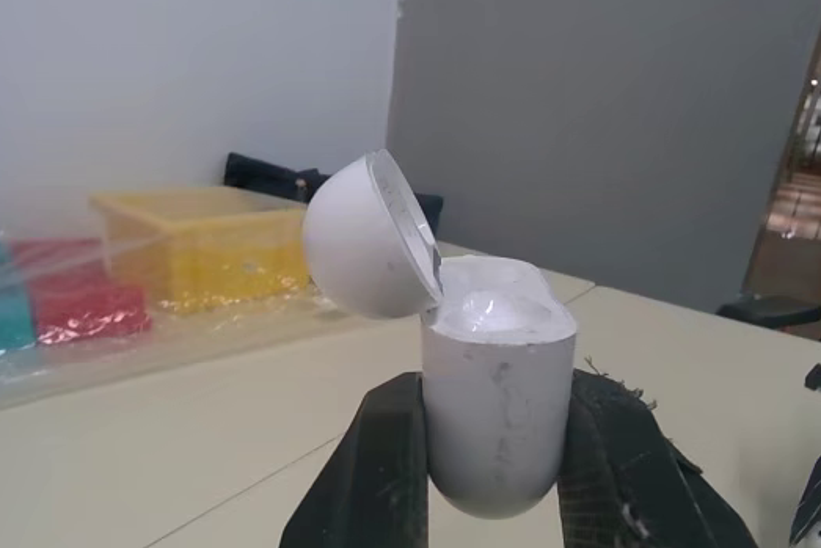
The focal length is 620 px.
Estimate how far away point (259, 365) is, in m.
0.445
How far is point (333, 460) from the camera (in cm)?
7.5
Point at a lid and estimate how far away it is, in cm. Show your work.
Pixel: (372, 259)
Opposite edges: (333, 176), (403, 316)
Size in the image = √((403 - 333)² + (316 - 176)²) = 157 px
Real size ≈ 2.0 cm
Distance = focal length · real size / size in the image = 620 · 2.0 / 157 = 7.9 cm
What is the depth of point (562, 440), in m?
0.083
